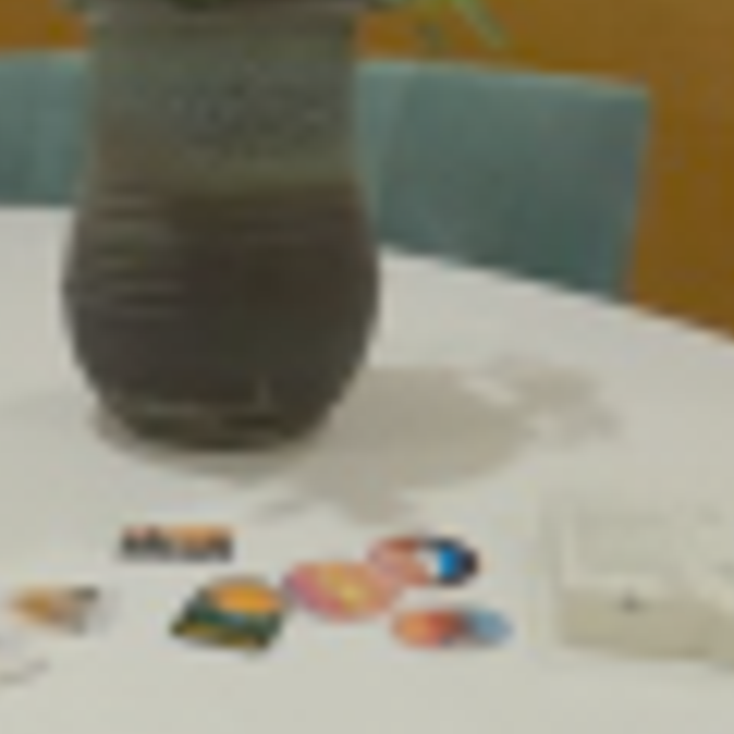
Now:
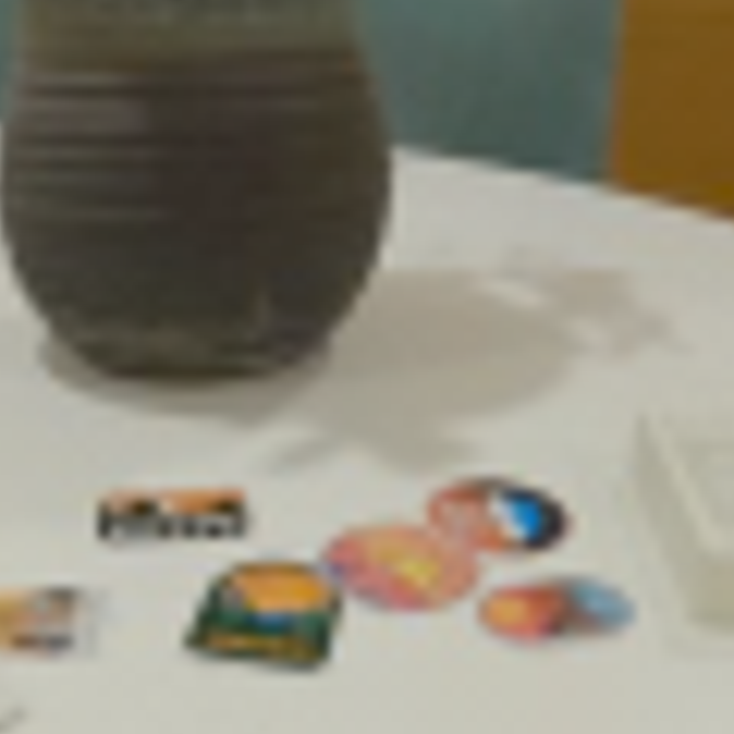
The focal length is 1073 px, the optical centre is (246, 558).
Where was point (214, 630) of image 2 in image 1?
[193, 623]
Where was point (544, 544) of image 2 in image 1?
[456, 580]
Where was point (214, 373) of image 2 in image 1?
[224, 443]
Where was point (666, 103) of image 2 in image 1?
[710, 215]
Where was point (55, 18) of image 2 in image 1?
[113, 154]
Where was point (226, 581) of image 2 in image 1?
[206, 590]
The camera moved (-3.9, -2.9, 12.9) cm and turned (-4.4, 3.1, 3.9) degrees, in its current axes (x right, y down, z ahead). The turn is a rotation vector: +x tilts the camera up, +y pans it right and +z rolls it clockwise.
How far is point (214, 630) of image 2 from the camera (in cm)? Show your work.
Same point in image 1: (193, 623)
Lens distortion: small
With the camera's turn undone = (193, 623) rotated by (4.4, -3.1, -3.9) degrees = (137, 546)
Parallax in y = 546 − 630 = -84 px
Pixels from centre = 546 − 558 = -12 px
Depth = (focal length × move down − pixels from centre × move ahead) / parallax = (1073 × (-2.9) − (-12) × 12.9) / (-84) = (-3111.7 − (-154.8)) / (-84) = -2956.9 / (-84) = 35.2 cm
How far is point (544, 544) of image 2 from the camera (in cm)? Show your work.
Same point in image 1: (456, 580)
Lens distortion: too large to triangulate
Depth ≈ 39.8 cm
